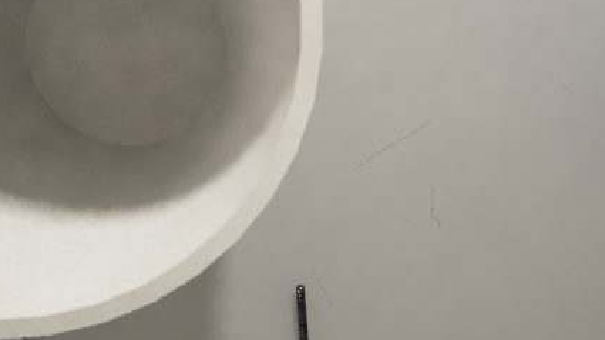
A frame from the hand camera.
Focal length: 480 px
distance from camera to the surface at (343, 179)?
1: 0.09m
2: 0.15m
3: 0.26m
4: 0.42m
Answer: 2
distance from camera to the bolt at (302, 319)?
1: 0.11m
2: 0.23m
3: 0.16m
Answer: 3
distance from camera to the surface at (524, 90)?
1: 0.34m
2: 0.16m
Answer: 2
distance from camera to the surface at (278, 323)?
1: 0.27m
2: 0.16m
Answer: 2
